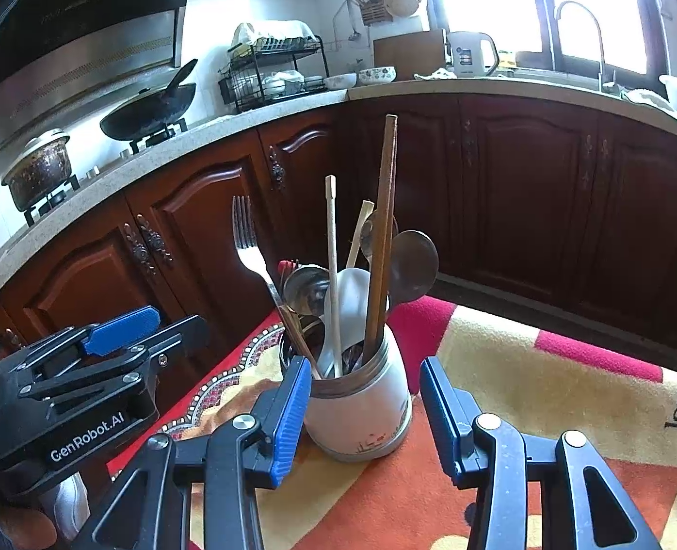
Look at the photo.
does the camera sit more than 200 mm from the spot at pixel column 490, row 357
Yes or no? yes
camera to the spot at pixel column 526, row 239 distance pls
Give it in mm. ~814 mm
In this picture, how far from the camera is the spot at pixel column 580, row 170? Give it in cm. ~57.9 cm
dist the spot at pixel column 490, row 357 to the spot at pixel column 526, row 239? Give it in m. ~0.736 m
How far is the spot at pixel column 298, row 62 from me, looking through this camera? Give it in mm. ~1299 mm
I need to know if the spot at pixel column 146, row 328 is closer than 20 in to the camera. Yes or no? yes
